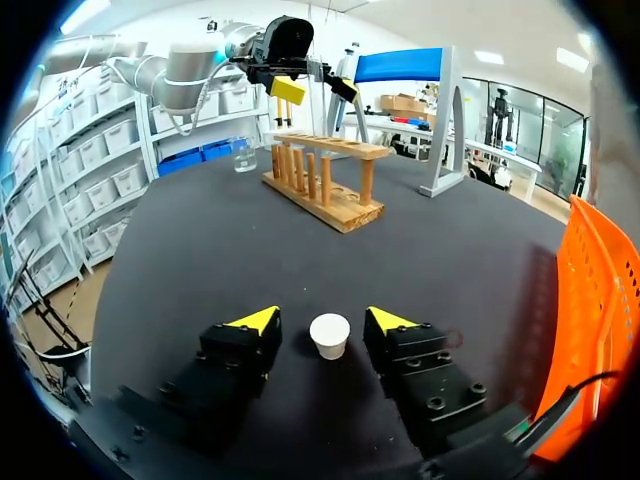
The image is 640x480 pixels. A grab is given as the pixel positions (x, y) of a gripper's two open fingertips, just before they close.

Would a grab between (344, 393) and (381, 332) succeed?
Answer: No

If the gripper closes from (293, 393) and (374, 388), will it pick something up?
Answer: No

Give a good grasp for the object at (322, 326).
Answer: [[295, 342], [365, 343]]

